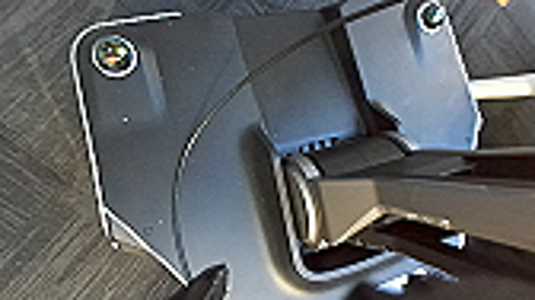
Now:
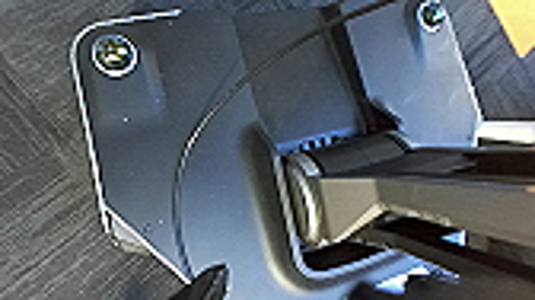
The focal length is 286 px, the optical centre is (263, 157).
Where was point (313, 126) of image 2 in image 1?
[313, 128]
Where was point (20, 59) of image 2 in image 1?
[6, 112]
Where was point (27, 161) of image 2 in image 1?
[36, 210]
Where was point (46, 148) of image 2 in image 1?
[51, 194]
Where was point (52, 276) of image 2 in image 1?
out of view
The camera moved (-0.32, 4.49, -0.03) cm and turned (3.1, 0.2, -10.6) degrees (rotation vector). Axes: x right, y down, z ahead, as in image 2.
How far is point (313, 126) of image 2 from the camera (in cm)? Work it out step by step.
In image 1: (313, 128)
Lens distortion: small
Without the rotation = (313, 128) rotated by (-3.1, -0.2, 10.6) degrees = (315, 153)
Disparity in y = 153 - 126 = 27 px
Pixels from centre = 153 - 157 = -4 px
Depth = (focal length × move down - pixels from centre × move ahead) / disparity = (286 × 4.49 - (-4) × (-0.03)) / 27 = (1284.14 - 0.12) / 27 = 1284.02 / 27 = 47.6 cm
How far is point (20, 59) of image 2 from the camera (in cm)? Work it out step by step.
In image 1: (6, 112)
Lens distortion: small
Without the rotation = (6, 112) rotated by (-3.1, -0.2, 10.6) degrees = (18, 81)
Disparity in y = 81 - 59 = 22 px
Pixels from centre = 81 - 157 = -76 px
Depth = (focal length × move down - pixels from centre × move ahead) / disparity = (286 × 4.49 - (-76) × (-0.03)) / 22 = (1284.14 - 2.28) / 22 = 1281.86 / 22 = 58.3 cm
